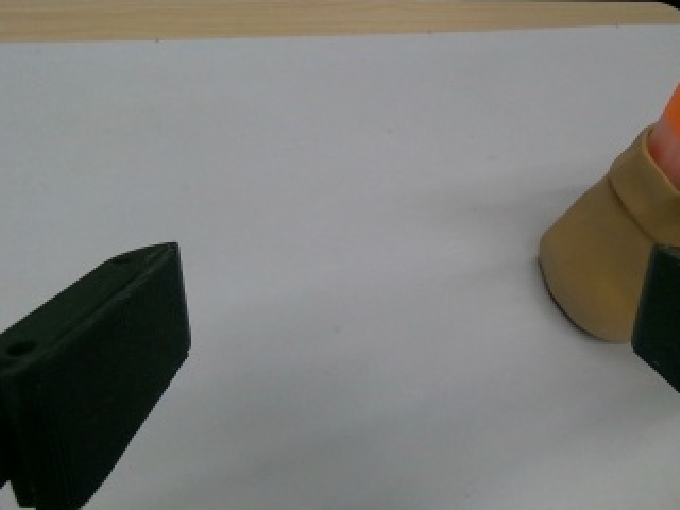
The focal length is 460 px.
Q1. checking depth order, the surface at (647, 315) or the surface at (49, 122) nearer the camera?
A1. the surface at (647, 315)

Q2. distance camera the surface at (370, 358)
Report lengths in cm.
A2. ~18.7 centimetres

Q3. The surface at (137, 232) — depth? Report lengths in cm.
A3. ~21.3 centimetres

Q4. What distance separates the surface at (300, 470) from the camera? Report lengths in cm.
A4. ~15.9 centimetres

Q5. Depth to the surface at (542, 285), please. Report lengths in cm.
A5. ~22.0 centimetres

